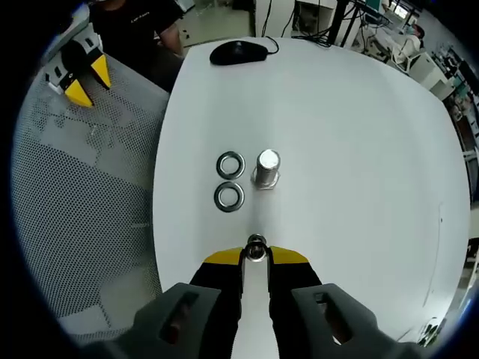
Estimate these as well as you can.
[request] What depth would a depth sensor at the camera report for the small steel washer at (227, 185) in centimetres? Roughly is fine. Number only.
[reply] 19
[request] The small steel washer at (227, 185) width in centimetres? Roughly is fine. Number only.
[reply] 3
